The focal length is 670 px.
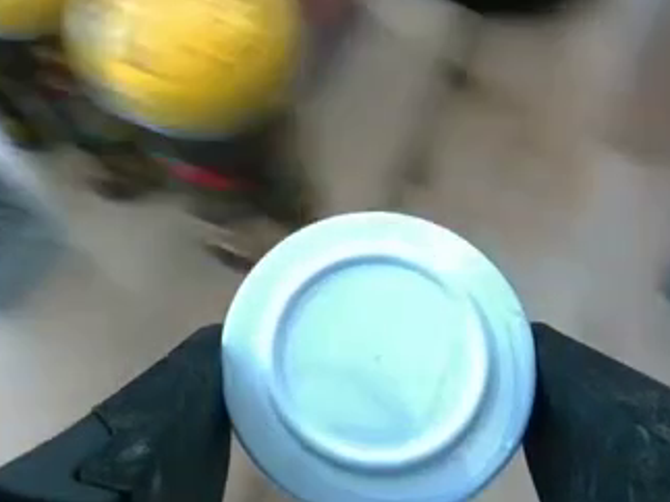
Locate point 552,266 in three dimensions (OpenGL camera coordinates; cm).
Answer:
(9.1, -0.6, -28.6)

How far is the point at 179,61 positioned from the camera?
15.2 centimetres

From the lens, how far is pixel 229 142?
0.546 feet

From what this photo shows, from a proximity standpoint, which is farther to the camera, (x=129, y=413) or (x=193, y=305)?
(x=193, y=305)

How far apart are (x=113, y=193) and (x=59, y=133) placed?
36 mm

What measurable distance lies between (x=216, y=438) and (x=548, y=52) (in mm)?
296

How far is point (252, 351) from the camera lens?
98 mm

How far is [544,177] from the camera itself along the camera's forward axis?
303 mm

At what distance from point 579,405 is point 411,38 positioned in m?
0.230

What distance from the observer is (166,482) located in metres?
0.070

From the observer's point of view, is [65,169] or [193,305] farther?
[65,169]

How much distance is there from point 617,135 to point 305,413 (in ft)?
0.861

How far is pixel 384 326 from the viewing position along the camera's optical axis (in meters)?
0.100

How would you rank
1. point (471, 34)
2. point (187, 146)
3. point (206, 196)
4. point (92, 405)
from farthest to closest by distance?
1. point (471, 34)
2. point (92, 405)
3. point (206, 196)
4. point (187, 146)

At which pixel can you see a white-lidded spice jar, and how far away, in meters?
(378, 368), 0.097 meters

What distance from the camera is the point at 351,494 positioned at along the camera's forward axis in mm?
92

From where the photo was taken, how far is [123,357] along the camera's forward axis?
24.0 cm

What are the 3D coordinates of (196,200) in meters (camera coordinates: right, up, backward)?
(-0.041, 0.015, -0.198)
